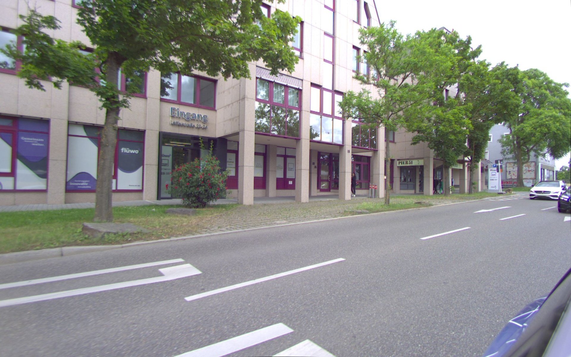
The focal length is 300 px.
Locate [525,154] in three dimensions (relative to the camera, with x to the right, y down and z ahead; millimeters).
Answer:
(35398, -2846, 42932)

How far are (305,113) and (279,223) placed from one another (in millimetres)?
9107

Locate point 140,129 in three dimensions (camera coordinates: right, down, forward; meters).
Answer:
(-7.04, -2.18, 14.73)

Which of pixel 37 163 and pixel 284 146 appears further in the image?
pixel 284 146

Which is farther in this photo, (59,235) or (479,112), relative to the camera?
(479,112)

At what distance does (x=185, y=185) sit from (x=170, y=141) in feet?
20.2

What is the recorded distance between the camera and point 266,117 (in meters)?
15.4

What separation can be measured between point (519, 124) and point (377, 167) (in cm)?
2534

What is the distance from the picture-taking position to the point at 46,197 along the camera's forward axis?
12539mm

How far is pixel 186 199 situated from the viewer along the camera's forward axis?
11804 millimetres

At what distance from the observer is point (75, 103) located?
13.0 m

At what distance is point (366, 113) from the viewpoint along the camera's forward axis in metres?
15.7

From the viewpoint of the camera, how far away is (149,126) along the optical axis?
14.8 metres

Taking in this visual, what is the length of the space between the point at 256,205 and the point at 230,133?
406 cm

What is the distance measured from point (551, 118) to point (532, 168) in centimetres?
1631

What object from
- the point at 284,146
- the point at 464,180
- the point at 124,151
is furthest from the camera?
the point at 464,180

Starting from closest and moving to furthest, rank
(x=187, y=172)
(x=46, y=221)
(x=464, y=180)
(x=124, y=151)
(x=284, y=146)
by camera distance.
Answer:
(x=46, y=221) → (x=187, y=172) → (x=124, y=151) → (x=284, y=146) → (x=464, y=180)

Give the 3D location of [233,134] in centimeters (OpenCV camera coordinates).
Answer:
(-263, -213, 1604)

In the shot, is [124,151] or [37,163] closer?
[37,163]

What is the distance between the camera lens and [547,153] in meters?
39.6

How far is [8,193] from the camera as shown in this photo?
11.9 m

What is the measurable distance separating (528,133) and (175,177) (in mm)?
39462

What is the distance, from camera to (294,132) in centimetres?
1650
